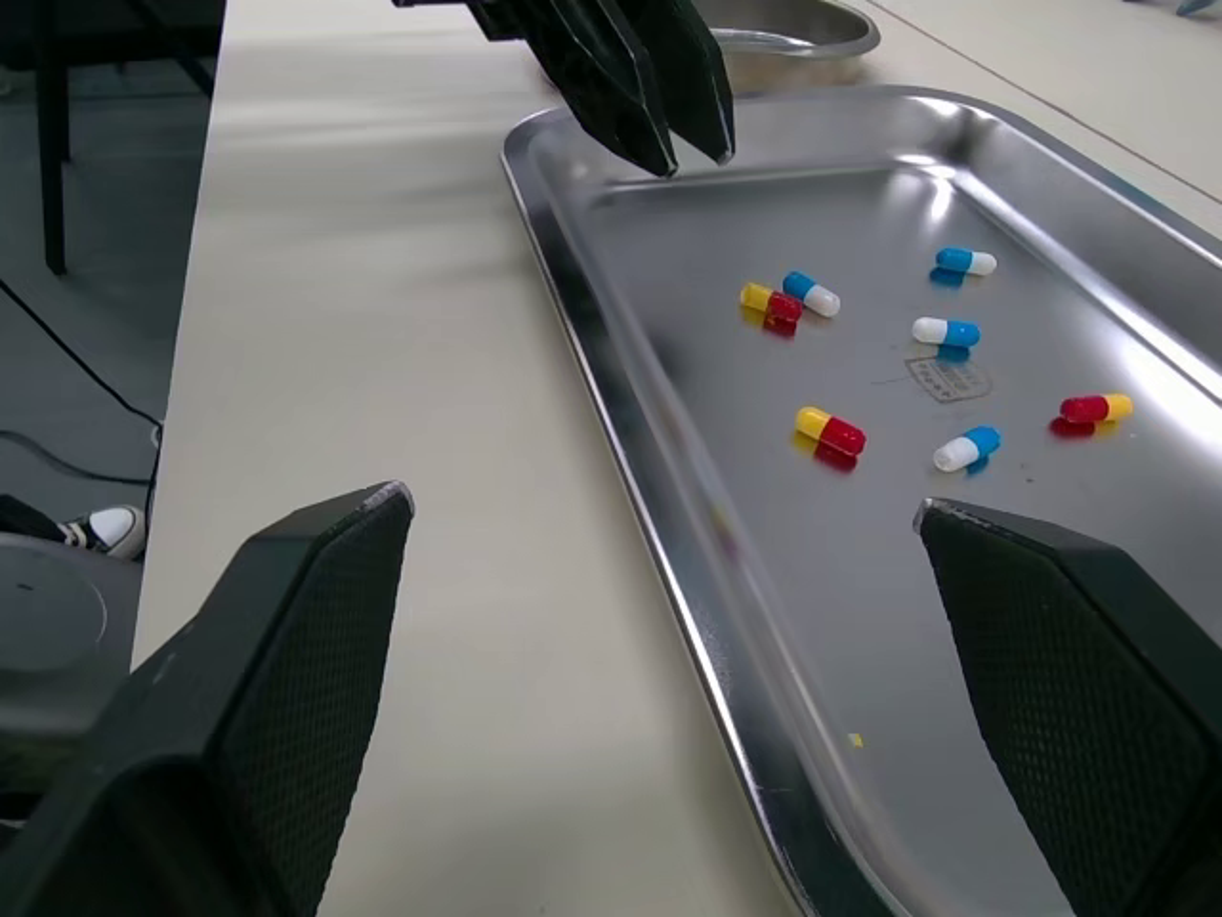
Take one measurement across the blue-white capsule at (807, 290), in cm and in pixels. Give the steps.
Physical span ~ 2.0 cm
Endpoints: (786, 277), (837, 310)
Span in pixels = sqrt((837 - 786)**2 + (310 - 277)**2) = 61 px
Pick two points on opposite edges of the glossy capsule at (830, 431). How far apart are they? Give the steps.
Physical span ~ 1.9 cm
Endpoints: (797, 415), (863, 448)
Span in pixels = sqrt((863 - 797)**2 + (448 - 415)**2) = 74 px
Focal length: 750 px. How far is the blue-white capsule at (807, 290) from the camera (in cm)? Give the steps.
Distance from the camera = focal length * physical span / span in pixels = 750 * 2.0 / 61 = 24.6 cm
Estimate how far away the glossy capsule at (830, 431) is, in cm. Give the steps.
Distance from the camera = focal length * physical span / span in pixels = 750 * 1.9 / 74 = 19.3 cm
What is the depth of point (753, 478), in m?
0.182
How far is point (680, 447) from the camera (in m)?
0.186
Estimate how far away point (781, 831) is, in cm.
10.6
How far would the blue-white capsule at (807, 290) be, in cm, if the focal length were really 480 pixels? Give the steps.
Distance from the camera = focal length * physical span / span in pixels = 480 * 2.0 / 61 = 15.7 cm
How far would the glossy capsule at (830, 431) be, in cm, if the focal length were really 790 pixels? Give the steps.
Distance from the camera = focal length * physical span / span in pixels = 790 * 1.9 / 74 = 20.3 cm
